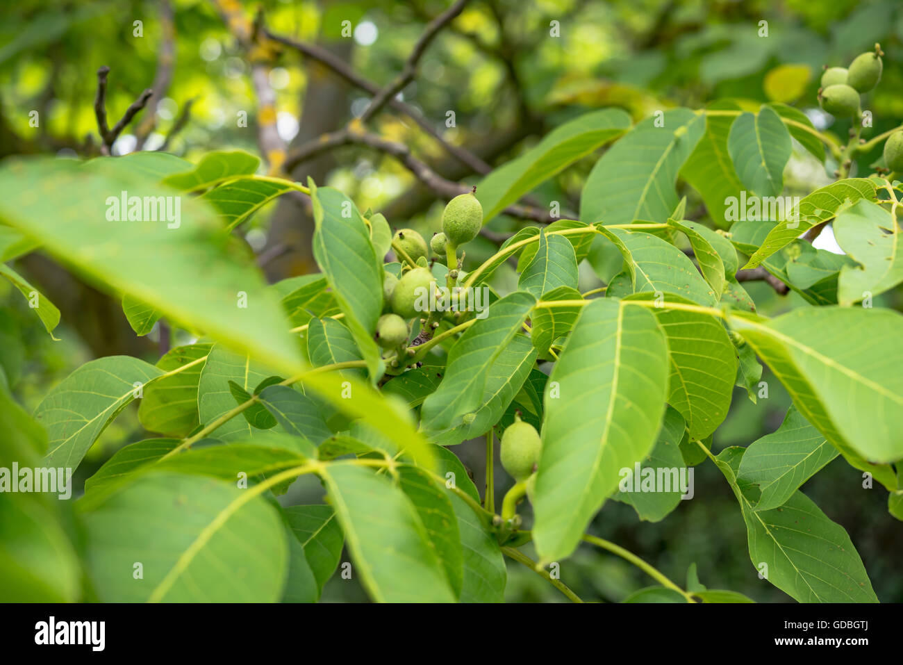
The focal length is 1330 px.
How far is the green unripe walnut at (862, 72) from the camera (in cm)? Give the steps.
Edge pixels: (865, 52), (865, 93)
Actual size ≈ 2.3 cm
Apparent size = 93 − 52 = 41 px
Distance from the camera = focal length × actual size ÷ apparent size = 1330 × 2.3 ÷ 41 = 74.6 cm
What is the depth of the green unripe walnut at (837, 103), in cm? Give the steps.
Edge pixels: (819, 100), (860, 101)
Actual size ≈ 2.3 cm
Apparent size = √((860 − 819)² + (101 − 100)²) = 41 px
Distance from the camera = focal length × actual size ÷ apparent size = 1330 × 2.3 ÷ 41 = 74.6 cm
